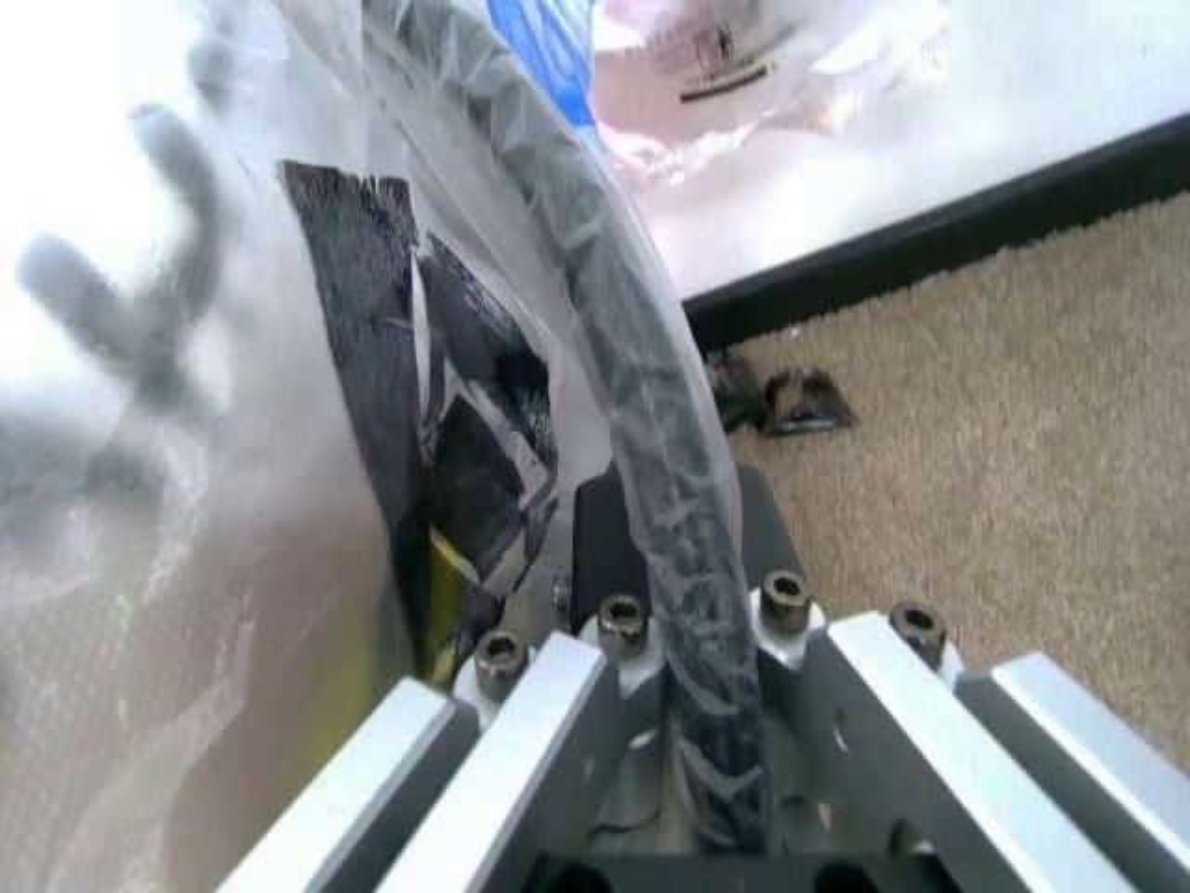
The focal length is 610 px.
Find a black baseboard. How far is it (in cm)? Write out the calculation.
Location: (1138, 168)
Edge pixels: (935, 209), (957, 267)
Size in the image = √((957 - 935)² + (267 - 209)²) = 62 px
True size ≈ 4.2 cm
Depth = focal length · true size / size in the image = 610 · 4.2 / 62 = 41.3 cm
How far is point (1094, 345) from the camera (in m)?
0.396
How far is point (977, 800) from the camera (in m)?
0.060
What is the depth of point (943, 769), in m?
0.063
